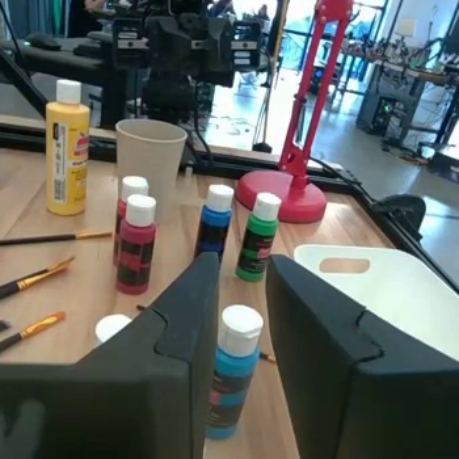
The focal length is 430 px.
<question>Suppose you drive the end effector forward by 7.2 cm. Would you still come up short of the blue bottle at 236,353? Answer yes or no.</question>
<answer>yes</answer>
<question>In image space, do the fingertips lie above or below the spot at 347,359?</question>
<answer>The fingertips appear above the spot at 347,359 in the frame.</answer>
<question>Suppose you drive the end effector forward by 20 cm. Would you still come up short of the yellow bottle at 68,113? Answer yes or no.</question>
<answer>yes</answer>
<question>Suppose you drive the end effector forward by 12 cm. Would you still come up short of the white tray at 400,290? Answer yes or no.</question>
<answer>yes</answer>
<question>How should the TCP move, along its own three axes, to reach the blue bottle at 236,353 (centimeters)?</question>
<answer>Measured from the fingertips in gripper coordinates, the blue bottle at 236,353 lies 0.7 cm right, 11.4 cm down and 12.7 cm forward.</answer>
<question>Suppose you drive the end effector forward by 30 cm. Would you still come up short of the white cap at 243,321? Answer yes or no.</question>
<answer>no</answer>
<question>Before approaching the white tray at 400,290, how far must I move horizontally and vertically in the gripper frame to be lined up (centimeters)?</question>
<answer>Aligning the claw with the white tray at 400,290 in the gripper frame takes 18.4 cm right and 15.8 cm down.</answer>
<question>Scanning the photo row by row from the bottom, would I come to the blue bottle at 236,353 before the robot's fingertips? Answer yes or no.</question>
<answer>Yes.</answer>
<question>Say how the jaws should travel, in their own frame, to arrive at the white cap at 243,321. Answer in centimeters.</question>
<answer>The fingertips will meet the white cap at 243,321 after a gripper-frame move of 1.1 cm right, 9.5 cm down and 13.3 cm forward.</answer>
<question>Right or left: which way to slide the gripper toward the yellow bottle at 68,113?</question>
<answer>With the gripper as reference, the yellow bottle at 68,113 sits to the left.</answer>
